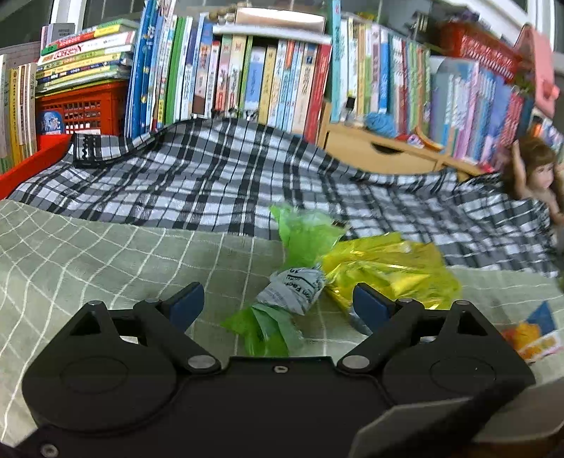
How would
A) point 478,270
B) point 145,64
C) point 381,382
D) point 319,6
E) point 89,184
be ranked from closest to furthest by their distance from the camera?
point 381,382 → point 478,270 → point 89,184 → point 145,64 → point 319,6

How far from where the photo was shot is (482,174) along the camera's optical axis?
445mm

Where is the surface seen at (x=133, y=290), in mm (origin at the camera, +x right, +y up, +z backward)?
(-113, -53, -174)

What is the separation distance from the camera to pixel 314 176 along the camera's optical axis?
43.2 cm

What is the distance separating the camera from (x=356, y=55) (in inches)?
16.20

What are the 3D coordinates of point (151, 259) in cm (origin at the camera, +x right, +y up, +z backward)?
(-11.2, -3.3, -20.8)

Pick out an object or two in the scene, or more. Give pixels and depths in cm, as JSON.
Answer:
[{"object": "red crate", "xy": [81, 109], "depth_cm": 35.5}, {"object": "crumpled yellow foil bag", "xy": [384, 268], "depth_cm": 18.9}, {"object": "green checked bed cover", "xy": [106, 261], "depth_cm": 19.1}, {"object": "grey label", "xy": [289, 292], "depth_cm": 15.8}, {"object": "black-and-white plaid blanket", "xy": [219, 176], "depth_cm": 37.4}]

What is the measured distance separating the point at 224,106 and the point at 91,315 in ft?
1.454

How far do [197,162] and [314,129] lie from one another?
0.210 meters

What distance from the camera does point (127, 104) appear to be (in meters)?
0.385

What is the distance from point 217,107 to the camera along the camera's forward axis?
44.1 cm

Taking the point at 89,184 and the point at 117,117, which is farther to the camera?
the point at 117,117

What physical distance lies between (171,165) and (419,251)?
14.34 inches

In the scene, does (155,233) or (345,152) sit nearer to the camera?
(155,233)

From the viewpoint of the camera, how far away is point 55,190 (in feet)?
0.840

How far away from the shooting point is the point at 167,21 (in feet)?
1.042

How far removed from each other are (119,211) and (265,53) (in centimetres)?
36.2

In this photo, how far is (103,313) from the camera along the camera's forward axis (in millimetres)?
74
